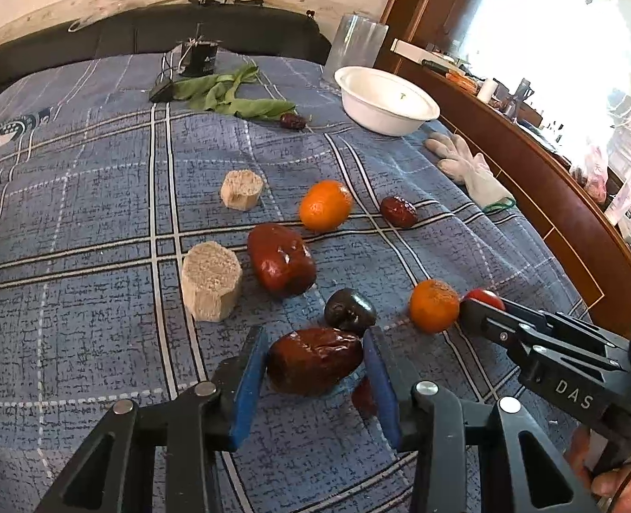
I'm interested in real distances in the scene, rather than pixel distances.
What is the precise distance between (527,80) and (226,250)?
93.4cm

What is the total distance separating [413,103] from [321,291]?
0.349 metres

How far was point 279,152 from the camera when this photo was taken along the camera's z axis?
0.230 metres

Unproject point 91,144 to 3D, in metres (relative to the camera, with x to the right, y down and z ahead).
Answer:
(-0.195, -0.098, 0.177)

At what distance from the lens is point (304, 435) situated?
10.4cm

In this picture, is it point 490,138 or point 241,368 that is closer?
point 241,368

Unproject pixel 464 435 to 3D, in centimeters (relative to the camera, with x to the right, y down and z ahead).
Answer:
(3.6, 4.3, 5.2)

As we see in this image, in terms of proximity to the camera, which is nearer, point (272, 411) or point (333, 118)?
point (272, 411)

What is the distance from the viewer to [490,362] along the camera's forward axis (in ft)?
0.510

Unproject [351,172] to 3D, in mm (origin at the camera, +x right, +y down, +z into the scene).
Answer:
(30, -71, 233)

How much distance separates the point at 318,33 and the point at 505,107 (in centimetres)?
88.9

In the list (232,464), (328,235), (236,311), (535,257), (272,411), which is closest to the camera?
(232,464)

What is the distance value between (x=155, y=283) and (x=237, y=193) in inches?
2.93

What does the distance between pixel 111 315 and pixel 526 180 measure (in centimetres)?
74.9

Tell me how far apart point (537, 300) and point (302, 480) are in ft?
0.776

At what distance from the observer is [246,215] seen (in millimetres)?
180

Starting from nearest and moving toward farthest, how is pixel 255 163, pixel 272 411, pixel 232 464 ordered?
pixel 232 464 < pixel 272 411 < pixel 255 163

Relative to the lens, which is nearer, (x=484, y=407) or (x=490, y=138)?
(x=484, y=407)

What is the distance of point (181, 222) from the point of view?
16.0cm

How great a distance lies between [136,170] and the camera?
6.82 inches

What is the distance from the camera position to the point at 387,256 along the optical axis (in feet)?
0.626

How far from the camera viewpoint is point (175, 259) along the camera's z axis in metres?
0.143

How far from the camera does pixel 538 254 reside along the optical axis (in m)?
0.263
